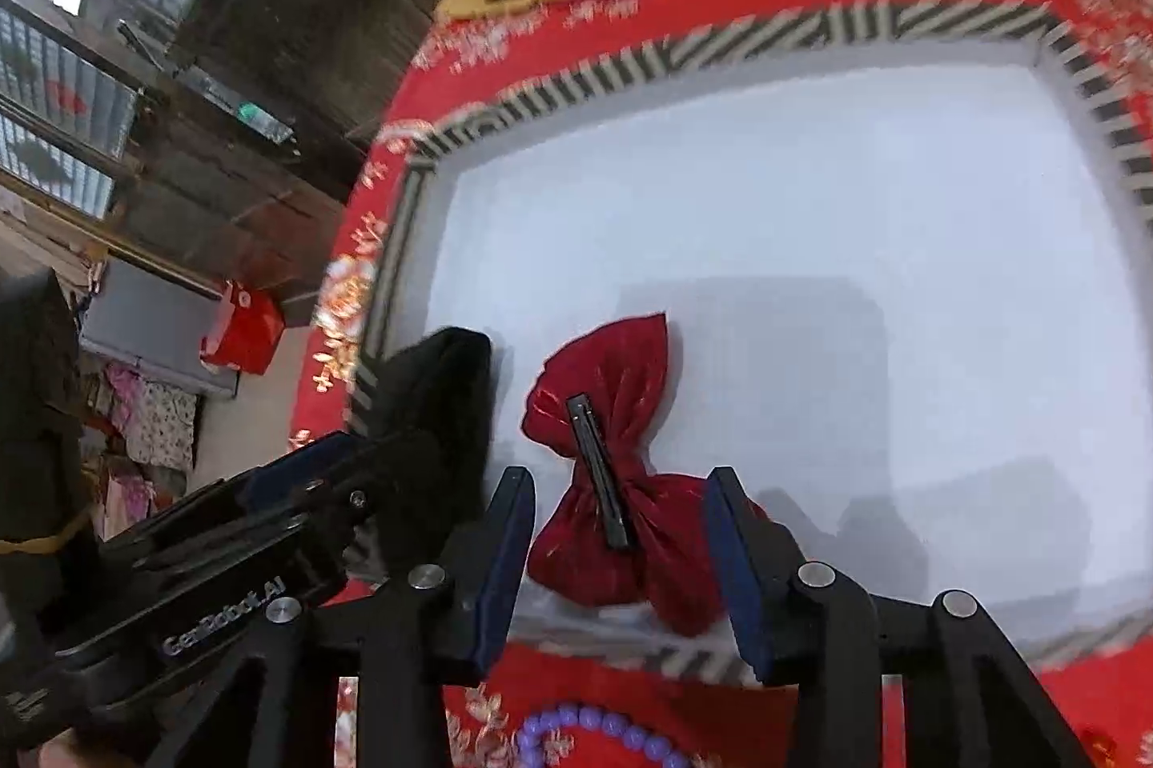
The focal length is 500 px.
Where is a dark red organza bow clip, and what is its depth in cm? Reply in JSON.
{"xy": [616, 364], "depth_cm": 16.8}
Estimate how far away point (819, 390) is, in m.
0.150
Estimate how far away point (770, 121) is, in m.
0.185
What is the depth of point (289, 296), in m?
1.940
